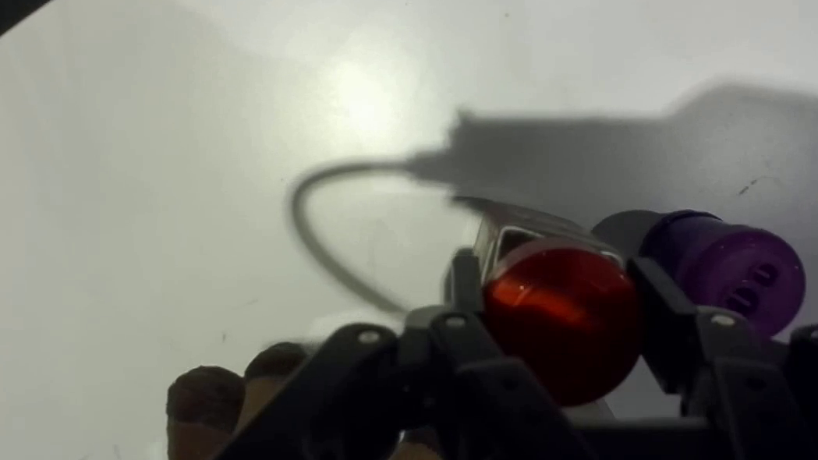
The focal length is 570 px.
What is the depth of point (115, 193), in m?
0.263
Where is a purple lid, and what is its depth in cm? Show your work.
Position in the image: (734, 267)
Edges: (651, 230), (803, 300)
Apparent size = √((803 − 651)² + (300 − 230)²) = 167 px
Actual size ≈ 6.6 cm
Depth = focal length × actual size / apparent size = 570 × 6.6 / 167 = 22.5 cm
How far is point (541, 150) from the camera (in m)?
0.261
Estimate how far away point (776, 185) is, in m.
0.264
